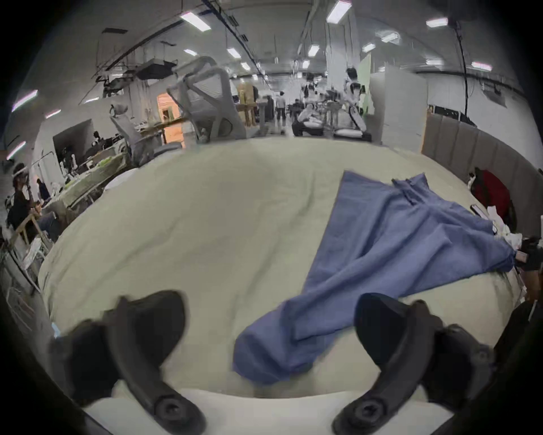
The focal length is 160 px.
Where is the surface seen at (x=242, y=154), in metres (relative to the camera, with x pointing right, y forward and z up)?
(-0.125, 0.636, 0.266)

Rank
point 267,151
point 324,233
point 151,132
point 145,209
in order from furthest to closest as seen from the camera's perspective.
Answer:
point 151,132 → point 267,151 → point 145,209 → point 324,233

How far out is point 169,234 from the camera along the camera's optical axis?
25.6cm

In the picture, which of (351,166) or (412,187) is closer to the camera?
(412,187)

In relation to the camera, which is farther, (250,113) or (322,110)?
(322,110)

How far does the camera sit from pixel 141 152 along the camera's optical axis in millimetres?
1128

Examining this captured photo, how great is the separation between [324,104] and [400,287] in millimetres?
3860

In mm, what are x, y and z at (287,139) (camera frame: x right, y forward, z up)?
(88, 871, 460)

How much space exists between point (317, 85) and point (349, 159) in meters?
3.353

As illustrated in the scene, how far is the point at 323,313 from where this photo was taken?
5.62 inches

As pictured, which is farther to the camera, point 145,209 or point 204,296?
point 145,209

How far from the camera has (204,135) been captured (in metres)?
0.924

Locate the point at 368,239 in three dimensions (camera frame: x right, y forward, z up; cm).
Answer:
(15.0, 22.1, -3.3)

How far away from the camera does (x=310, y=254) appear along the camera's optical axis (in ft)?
0.698

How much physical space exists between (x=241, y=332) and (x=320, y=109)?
3.989 metres

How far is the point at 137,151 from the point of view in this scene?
1.090 m

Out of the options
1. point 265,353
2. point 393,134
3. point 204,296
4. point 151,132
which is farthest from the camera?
point 393,134

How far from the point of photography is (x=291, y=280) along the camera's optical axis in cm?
18.3

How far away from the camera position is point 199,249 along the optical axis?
227mm

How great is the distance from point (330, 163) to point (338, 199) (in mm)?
246

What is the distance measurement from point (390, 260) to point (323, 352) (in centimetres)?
15.0

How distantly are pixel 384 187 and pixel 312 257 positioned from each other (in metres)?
0.312

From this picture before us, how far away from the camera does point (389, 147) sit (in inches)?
32.29
